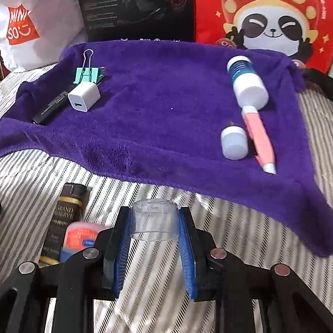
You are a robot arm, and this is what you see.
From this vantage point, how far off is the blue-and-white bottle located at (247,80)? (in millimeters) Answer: 203mm
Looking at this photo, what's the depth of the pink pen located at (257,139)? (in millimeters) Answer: 184mm
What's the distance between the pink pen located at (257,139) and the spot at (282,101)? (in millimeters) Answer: 74mm
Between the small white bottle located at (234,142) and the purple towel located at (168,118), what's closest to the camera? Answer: the small white bottle
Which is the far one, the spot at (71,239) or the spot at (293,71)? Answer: the spot at (293,71)
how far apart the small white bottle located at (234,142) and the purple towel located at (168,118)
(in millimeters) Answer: 80mm
